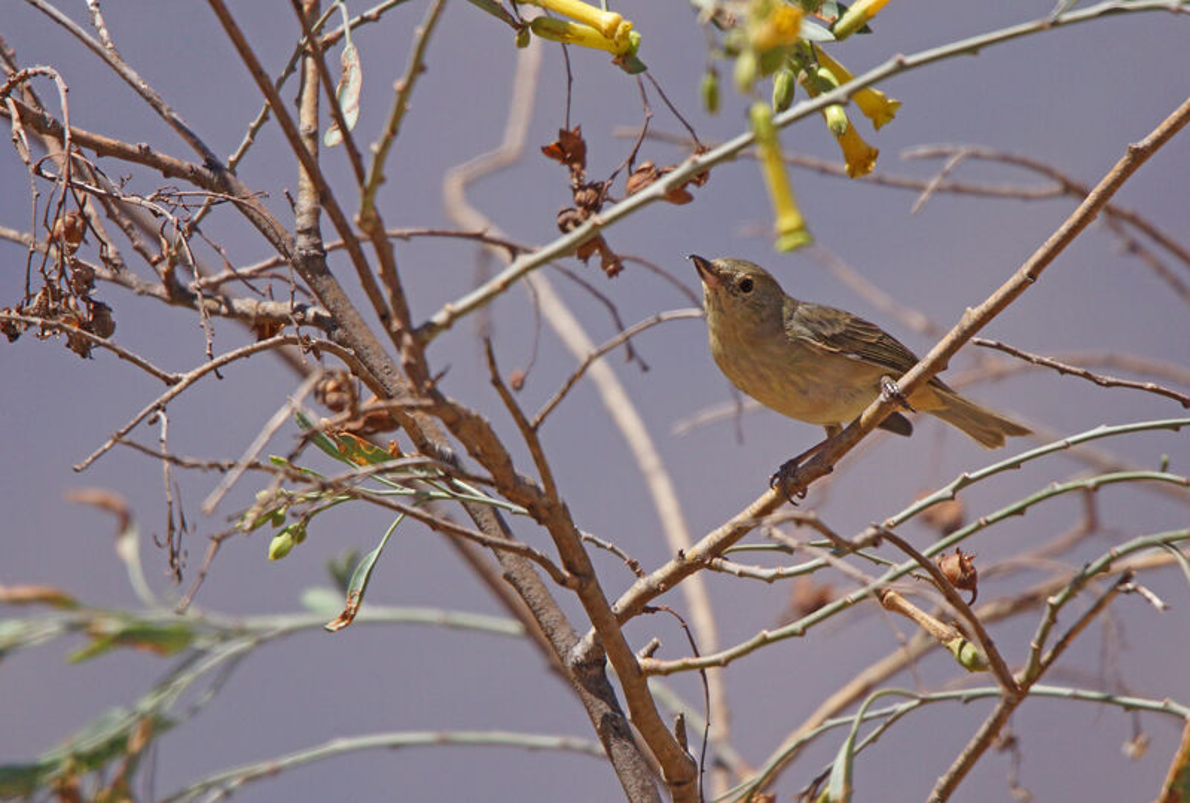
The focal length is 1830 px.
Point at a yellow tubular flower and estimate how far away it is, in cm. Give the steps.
Pixel: (777, 182)
Opposite edges: (756, 103), (795, 247)
Apparent size = √((795 - 756)² + (247 - 103)²) = 149 px
Physical size ≈ 4.2 cm
Depth = focal length × physical size / apparent size = 1830 × 4.2 / 149 = 51.6 cm
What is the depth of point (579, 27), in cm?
67.7
